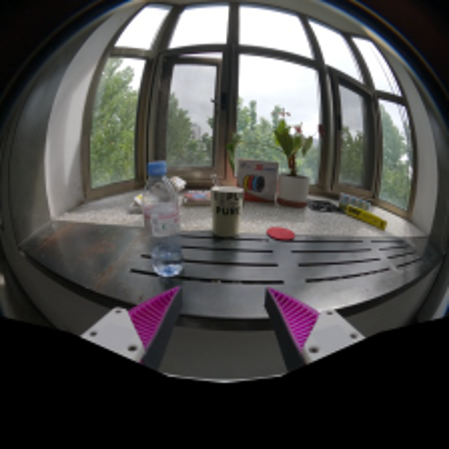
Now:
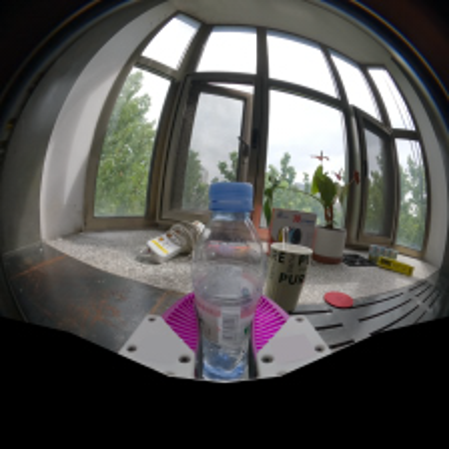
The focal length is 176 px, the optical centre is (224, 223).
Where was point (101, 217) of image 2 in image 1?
[98, 187]
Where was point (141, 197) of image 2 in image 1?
[132, 162]
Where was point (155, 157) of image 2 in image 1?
[138, 127]
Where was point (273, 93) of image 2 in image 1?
[243, 57]
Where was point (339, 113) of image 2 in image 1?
[314, 72]
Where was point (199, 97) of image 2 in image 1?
[173, 69]
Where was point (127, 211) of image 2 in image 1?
[121, 177]
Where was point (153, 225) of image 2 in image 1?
[142, 185]
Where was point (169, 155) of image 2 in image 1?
[149, 124]
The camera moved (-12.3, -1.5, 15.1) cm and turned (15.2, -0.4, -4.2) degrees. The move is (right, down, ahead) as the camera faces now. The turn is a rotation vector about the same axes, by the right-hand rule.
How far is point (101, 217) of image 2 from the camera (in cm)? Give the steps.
Same point in image 1: (98, 187)
Lens distortion: too large to triangulate
Depth by eye ≈ 77.9 cm
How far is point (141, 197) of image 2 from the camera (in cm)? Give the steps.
Same point in image 1: (132, 162)
Lens distortion: too large to triangulate
Depth by eye ≈ 101.0 cm
